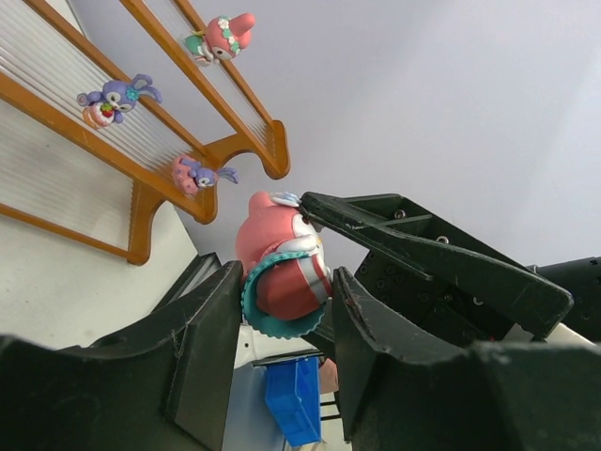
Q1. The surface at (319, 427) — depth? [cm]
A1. Estimated at 102.9 cm.

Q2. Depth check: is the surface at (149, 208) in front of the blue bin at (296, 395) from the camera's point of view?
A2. yes

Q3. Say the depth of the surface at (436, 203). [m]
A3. Around 0.766 m.

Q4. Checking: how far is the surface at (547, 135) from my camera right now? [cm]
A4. 68.2 cm from the camera.

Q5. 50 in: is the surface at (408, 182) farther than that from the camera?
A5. no

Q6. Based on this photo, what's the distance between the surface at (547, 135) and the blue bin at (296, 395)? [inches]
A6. roughly 31.2 in

